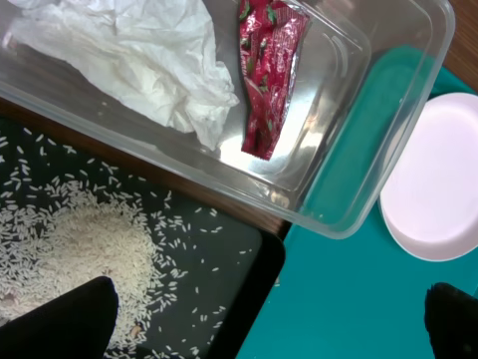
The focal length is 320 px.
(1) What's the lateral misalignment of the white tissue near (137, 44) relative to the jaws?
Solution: left 9.7 cm
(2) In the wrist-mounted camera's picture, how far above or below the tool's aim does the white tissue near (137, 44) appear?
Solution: up 5.8 cm
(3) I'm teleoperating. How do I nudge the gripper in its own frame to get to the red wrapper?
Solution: right 0.1 cm, up 6.8 cm, forward 21.3 cm
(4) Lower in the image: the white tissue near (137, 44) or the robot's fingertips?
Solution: the robot's fingertips
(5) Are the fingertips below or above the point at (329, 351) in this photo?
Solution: above
